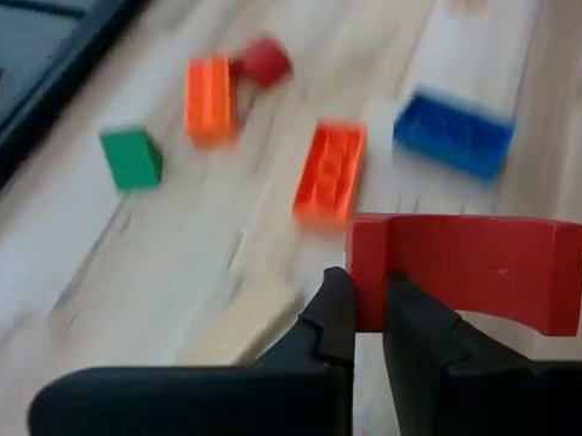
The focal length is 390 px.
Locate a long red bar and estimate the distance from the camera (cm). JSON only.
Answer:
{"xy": [469, 268], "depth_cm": 10.4}

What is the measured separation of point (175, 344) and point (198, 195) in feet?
0.311

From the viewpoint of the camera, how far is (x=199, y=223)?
0.838ft

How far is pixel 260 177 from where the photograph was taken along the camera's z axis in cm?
26.2

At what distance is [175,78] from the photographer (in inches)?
12.59

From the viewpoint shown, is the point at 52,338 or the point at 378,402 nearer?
the point at 378,402

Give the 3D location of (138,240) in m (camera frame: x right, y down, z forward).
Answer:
(-0.096, 0.014, 0.259)

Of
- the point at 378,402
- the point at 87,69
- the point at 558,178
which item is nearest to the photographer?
the point at 378,402

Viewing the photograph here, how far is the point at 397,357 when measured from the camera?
7.8 cm

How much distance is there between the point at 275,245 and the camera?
23.8cm

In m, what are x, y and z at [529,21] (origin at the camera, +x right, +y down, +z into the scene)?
(0.178, -0.148, 0.278)

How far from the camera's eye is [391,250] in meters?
0.108

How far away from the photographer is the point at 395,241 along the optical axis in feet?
0.353

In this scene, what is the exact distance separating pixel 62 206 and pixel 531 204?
304mm

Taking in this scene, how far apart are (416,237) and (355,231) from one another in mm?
20

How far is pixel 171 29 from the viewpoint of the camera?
34.8 centimetres

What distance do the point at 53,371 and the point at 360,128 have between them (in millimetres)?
224

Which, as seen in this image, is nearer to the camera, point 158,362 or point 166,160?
point 158,362
